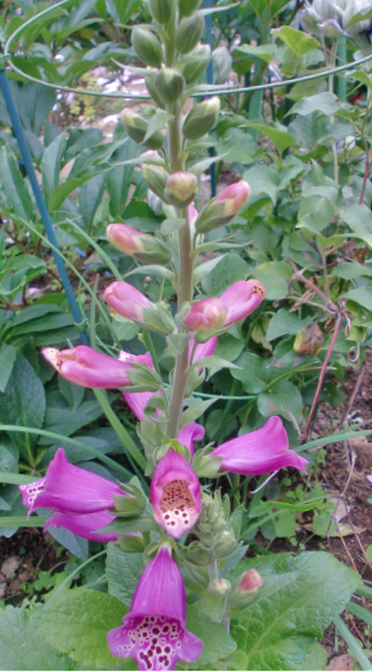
Input: Please tell me the depth of the main stem at 183,249 as seen from the camera.
Output: 27.8 centimeters
Input: Is the camera closer to the spot at pixel 68,499 than to the spot at pixel 357,320? (yes/no)
Output: yes
Input: Report the depth value at the green flower bud at 154,176.
Output: 27.1 centimeters
Input: I'd like the distance from the camera to the serrated leaf at 291,607.
Output: 36.0 centimeters
Input: What's the depth to the unopened flower bud at 223,207?
Output: 27.4 centimeters
Input: In this photo, does the drooping flower bell at 157,620 lie less than 50 centimeters from the point the shot was taken from? (yes/no)
Output: yes
Input: Checking: how far is the spot at pixel 293,348 from my camera right now?
Output: 46.8 centimeters
